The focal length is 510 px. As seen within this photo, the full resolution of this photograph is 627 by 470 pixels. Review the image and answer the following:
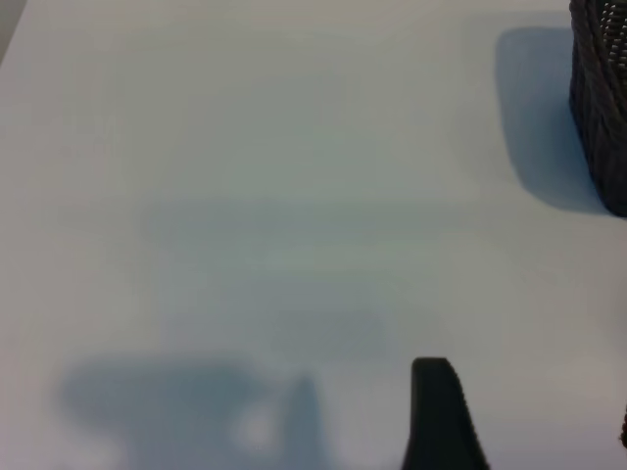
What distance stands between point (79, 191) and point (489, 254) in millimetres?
249

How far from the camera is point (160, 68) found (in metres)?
0.370

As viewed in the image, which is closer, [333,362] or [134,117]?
[333,362]

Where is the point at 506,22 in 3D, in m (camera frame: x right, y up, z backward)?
(0.150, 0.161, -0.410)

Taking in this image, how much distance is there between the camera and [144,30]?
39.1 cm

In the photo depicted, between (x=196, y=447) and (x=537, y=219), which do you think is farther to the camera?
(x=537, y=219)

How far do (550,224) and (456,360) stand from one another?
10.9cm

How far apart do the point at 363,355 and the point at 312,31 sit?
0.844 ft

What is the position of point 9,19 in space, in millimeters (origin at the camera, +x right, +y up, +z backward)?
(-237, 155, -390)

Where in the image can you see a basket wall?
[600,109]

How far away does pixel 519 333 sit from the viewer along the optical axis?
27.1 cm

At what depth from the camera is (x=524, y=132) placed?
34.8cm

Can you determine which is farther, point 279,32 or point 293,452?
point 279,32

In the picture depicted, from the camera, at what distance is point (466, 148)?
339 millimetres

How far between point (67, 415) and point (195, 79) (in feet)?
0.759

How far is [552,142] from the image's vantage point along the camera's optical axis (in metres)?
0.344

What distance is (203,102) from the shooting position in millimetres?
353

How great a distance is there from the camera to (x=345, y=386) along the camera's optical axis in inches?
10.00
